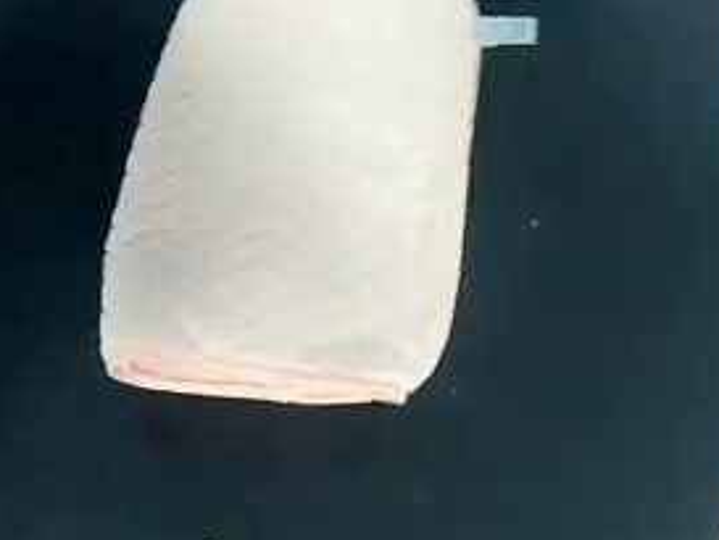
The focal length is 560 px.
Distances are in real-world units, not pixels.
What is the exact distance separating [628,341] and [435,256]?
14.4 centimetres

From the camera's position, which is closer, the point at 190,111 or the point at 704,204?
the point at 190,111

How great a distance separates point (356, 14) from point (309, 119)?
91 millimetres

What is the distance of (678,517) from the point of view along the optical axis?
30.7 centimetres

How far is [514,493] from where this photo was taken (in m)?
0.299

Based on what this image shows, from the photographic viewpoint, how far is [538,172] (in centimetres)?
36.3

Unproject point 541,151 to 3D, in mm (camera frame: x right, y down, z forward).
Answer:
(124, -86, 369)

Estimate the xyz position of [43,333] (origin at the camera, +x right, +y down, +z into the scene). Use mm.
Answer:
(-187, 29, 289)

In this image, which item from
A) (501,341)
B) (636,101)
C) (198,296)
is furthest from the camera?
(636,101)

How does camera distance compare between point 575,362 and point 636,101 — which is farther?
point 636,101

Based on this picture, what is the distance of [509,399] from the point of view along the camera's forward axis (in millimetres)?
316

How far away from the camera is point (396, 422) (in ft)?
0.993

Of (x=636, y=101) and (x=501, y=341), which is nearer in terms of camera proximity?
(x=501, y=341)

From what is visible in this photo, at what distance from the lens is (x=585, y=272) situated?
0.348 m

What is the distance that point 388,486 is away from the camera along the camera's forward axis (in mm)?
292

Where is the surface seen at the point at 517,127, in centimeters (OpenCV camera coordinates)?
(10.7, -10.3, 37.1)

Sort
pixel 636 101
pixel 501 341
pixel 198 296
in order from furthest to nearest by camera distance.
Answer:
pixel 636 101 > pixel 501 341 > pixel 198 296

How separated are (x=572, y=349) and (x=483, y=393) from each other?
0.069 meters

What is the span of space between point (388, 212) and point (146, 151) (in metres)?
0.145

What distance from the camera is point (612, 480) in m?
0.309

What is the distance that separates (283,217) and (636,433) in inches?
10.25

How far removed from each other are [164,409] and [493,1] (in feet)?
1.242

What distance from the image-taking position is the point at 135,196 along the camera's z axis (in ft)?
0.931
